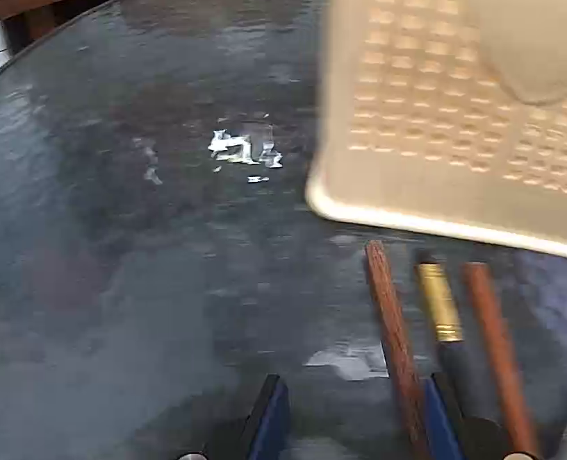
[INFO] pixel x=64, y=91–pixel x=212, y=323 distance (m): 0.222
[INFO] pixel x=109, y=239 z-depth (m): 0.176
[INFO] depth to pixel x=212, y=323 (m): 0.149
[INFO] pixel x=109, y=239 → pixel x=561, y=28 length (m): 0.185
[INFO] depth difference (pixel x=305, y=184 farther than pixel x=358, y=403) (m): 0.066
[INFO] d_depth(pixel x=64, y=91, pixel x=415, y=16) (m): 0.160
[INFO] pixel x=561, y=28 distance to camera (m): 0.092
